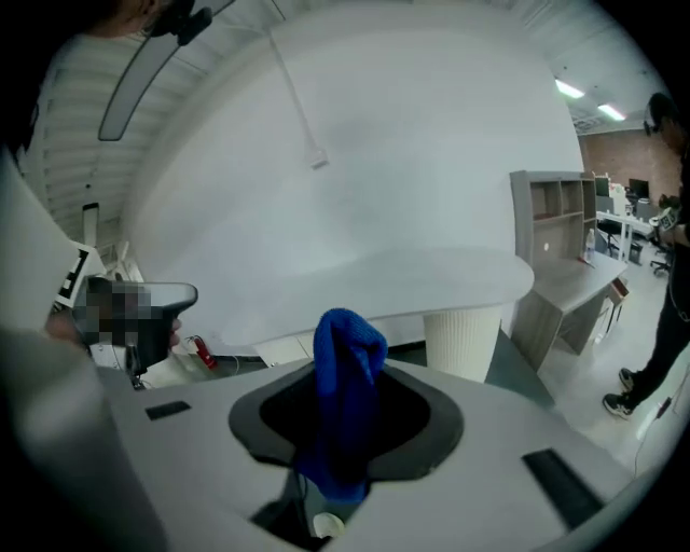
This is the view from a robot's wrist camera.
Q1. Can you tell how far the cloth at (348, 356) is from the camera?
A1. roughly 0.085 m

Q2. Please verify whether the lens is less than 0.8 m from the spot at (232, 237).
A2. no

